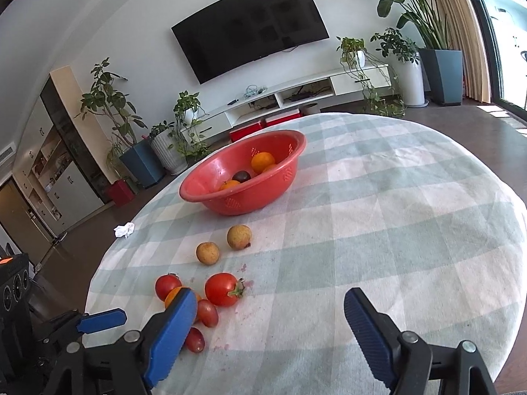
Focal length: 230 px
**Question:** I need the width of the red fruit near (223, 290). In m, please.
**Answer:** 0.036 metres

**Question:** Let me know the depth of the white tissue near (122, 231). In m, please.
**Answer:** 0.411 metres

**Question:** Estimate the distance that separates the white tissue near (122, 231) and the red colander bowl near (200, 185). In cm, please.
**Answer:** 22.1 centimetres

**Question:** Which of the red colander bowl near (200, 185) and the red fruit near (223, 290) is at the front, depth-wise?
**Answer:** the red fruit

